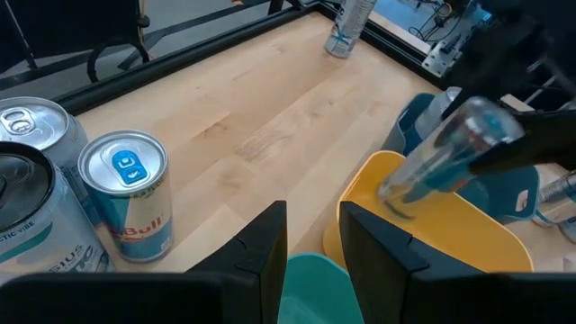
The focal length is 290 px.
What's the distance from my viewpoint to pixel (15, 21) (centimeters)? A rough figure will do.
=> 122 centimetres.
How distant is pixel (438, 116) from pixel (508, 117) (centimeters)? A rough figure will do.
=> 18 centimetres.
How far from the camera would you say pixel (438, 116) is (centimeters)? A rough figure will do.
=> 38 centimetres.
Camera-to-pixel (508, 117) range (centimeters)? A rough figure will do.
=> 21 centimetres.
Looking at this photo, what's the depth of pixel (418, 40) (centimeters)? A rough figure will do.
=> 74 centimetres.
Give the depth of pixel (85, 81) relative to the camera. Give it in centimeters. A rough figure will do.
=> 145 centimetres.
